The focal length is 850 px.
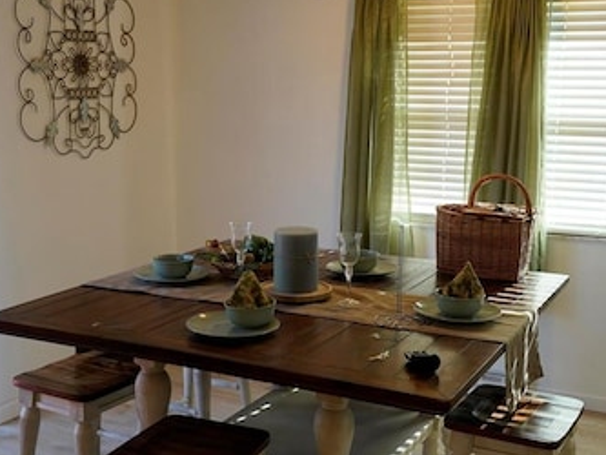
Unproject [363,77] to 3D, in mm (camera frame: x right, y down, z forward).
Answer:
(302, -757, 4295)

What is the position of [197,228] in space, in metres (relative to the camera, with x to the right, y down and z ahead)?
(-0.63, 0.01, 5.06)

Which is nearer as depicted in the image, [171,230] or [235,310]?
[235,310]

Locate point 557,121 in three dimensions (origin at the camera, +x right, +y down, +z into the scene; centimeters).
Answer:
(121, -50, 405)

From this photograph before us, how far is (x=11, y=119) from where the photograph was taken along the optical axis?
3896 millimetres

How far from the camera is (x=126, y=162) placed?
4658 mm

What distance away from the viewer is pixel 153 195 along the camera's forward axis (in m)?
4.91

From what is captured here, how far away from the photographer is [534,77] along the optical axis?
13.0ft

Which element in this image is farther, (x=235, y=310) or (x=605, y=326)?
(x=605, y=326)

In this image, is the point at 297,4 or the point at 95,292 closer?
the point at 95,292

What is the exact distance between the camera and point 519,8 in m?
3.95

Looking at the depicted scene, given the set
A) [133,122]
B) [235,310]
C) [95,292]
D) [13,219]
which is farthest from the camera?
[133,122]

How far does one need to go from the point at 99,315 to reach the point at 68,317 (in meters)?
0.09

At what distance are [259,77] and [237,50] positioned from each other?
20 centimetres

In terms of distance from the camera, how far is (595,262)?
4.07 metres

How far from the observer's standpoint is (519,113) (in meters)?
3.99

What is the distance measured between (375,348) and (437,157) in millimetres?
2231

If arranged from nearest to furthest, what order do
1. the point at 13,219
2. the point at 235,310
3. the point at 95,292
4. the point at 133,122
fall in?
1. the point at 235,310
2. the point at 95,292
3. the point at 13,219
4. the point at 133,122

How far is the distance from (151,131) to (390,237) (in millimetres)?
1507

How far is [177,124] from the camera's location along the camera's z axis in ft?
16.4

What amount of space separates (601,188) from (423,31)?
3.79 feet

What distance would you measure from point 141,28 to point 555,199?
238 cm

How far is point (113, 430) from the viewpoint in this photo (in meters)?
3.81
